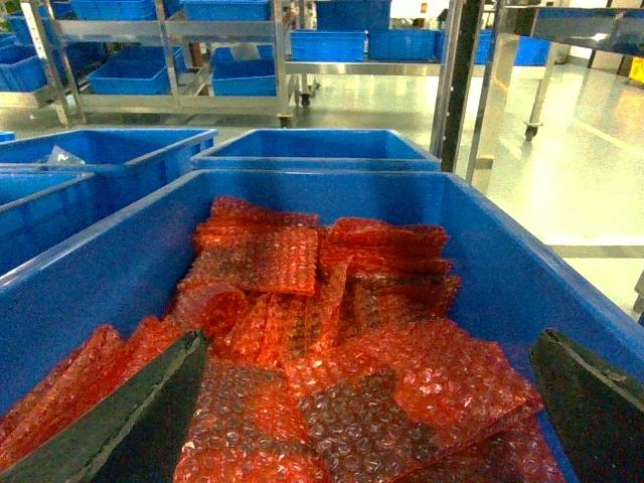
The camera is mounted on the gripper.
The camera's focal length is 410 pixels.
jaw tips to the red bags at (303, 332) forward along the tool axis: 0.18 m
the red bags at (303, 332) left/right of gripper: Left
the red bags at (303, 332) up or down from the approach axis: Down
